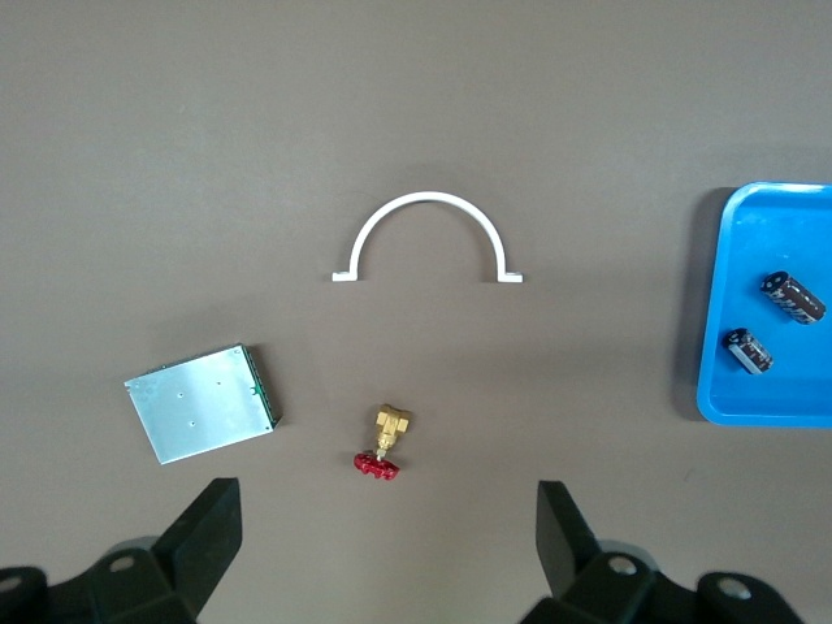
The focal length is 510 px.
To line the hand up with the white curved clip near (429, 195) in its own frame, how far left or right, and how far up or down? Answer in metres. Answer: Right 0.019 m / up 0.154 m
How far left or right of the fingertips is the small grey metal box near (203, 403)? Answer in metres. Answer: Left 0.217 m
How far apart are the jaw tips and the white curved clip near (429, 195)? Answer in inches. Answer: 15.4 in
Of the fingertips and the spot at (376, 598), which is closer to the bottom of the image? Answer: The spot at (376, 598)
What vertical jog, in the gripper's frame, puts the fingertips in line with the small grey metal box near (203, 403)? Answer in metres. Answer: Down 0.060 m
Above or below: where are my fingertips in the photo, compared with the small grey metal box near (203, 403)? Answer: Below
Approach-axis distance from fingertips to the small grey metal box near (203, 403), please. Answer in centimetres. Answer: 35.7 cm
